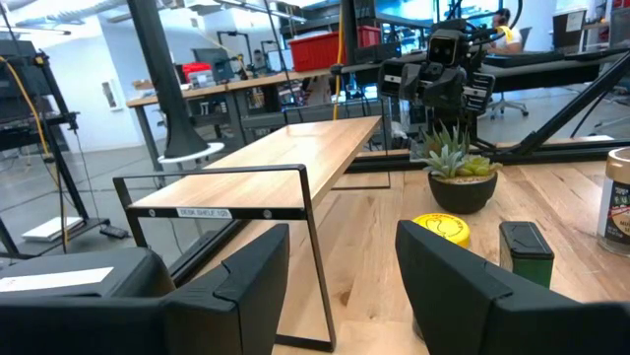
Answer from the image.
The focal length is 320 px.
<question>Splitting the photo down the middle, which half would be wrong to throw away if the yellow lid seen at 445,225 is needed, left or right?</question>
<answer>right</answer>
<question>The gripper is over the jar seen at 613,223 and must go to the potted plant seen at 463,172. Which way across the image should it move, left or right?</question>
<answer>left</answer>
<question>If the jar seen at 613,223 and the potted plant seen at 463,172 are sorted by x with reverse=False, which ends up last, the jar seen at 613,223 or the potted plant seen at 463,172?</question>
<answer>the jar</answer>
